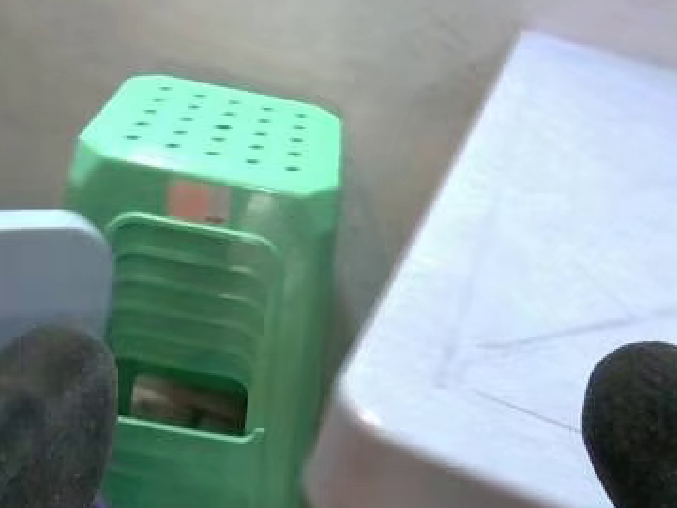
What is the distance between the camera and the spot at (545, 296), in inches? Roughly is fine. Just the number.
13

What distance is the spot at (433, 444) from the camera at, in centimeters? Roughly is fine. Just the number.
23

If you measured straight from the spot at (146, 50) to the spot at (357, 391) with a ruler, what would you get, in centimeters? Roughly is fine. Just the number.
85

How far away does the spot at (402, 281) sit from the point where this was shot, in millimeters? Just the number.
304

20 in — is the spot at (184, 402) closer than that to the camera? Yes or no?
No.

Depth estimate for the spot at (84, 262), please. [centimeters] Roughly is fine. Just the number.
51

